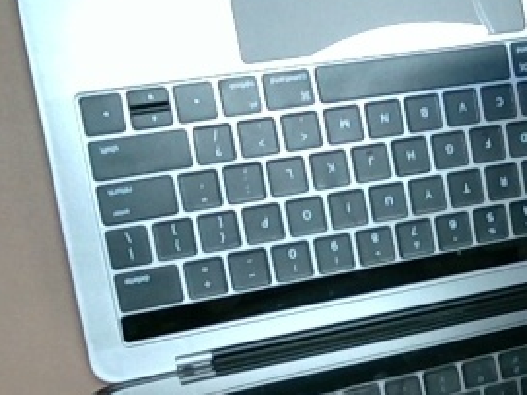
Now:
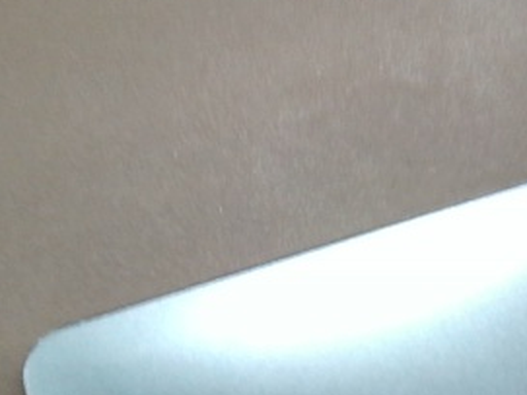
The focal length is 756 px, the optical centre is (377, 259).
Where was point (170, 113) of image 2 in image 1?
out of view
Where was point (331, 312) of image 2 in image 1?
out of view
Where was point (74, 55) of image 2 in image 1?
out of view
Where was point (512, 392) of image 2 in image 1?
out of view
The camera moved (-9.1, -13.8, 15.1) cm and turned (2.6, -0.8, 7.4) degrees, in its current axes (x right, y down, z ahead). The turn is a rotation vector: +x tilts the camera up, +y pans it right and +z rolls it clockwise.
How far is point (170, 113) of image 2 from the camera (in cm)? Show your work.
Same point in image 1: out of view, so can't triangulate
Depth ≈ 16.9 cm
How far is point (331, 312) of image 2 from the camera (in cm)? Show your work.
Same point in image 1: out of view, so can't triangulate
Depth ≈ 16.9 cm
